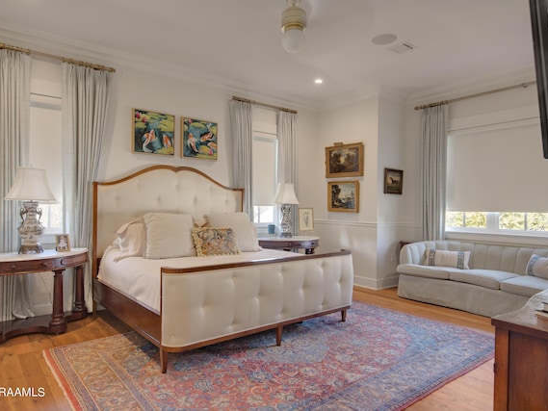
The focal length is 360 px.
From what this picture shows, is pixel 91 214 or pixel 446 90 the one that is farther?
pixel 446 90

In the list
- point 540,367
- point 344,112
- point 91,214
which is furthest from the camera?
point 344,112

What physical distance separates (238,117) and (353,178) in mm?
2007

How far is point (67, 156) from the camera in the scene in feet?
12.4

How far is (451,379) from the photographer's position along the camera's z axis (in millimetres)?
2534

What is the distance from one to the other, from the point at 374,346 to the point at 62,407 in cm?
230

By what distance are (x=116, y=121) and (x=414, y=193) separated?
14.3 ft

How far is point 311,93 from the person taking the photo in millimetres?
5714

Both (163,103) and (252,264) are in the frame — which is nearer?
(252,264)

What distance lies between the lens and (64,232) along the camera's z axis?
3796 mm

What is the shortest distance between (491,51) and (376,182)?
6.89 feet

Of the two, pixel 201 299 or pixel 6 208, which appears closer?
pixel 201 299

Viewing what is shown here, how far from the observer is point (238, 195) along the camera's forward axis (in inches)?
200

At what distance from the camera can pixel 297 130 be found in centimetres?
598

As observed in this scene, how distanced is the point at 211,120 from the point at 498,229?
13.4 ft

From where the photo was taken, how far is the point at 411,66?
457 centimetres

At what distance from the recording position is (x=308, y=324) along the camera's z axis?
11.8ft

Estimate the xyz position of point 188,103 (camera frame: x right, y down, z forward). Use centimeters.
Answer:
(-112, -133, 473)

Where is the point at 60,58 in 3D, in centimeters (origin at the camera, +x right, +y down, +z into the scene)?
(-224, -155, 378)

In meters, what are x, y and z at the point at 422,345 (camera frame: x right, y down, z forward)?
(1.27, 1.20, 3.15)

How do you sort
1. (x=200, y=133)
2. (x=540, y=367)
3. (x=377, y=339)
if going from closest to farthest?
1. (x=540, y=367)
2. (x=377, y=339)
3. (x=200, y=133)

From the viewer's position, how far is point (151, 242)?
354 cm

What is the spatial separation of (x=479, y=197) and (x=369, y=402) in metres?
3.79
